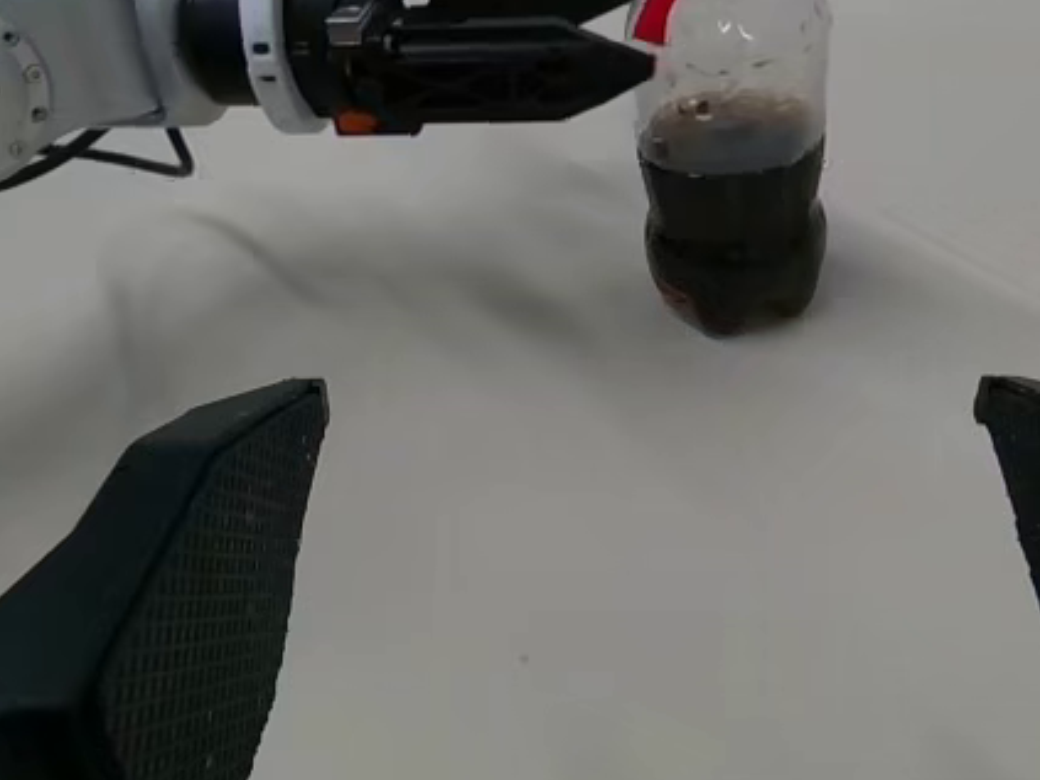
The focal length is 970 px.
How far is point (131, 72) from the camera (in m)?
0.312
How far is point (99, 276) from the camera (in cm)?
42.7
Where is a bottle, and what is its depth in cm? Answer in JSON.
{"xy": [728, 11], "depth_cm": 27.5}
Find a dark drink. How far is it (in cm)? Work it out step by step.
Pixel: (733, 232)
Edges: (647, 222), (822, 210)
Span in the image = √((822 - 647)² + (222 - 210)²) = 175 px
Actual span ≈ 5.8 cm
Distance = focal length × actual span / span in the image = 970 × 5.8 / 175 = 32.1 cm
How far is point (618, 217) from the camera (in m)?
0.401
